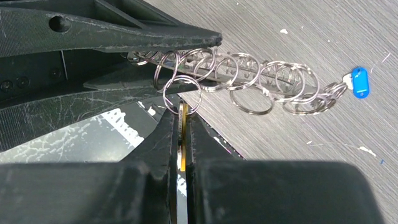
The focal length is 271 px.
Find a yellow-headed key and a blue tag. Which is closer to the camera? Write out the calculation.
Yellow-headed key: pixel (183, 118), depth ≈ 12.6 cm
Blue tag: pixel (359, 82), depth ≈ 40.8 cm
Comparison: 12.6 < 40.8
Closer: yellow-headed key
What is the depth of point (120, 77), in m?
0.156
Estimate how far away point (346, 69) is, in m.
0.410
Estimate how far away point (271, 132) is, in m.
0.447
